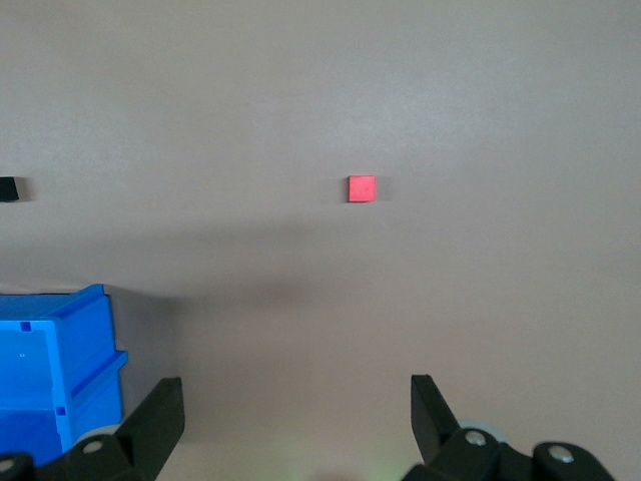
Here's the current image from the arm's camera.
Measured point to point, the blue bin at (94, 351) and the red cube at (362, 188) are 18 inches apart.
The z-distance from the camera to the black cube at (7, 188) is 23 inches.
From the lens, the point at (411, 370) is about 25 inches away.
The red cube at (362, 188) sits 22 inches from the camera.
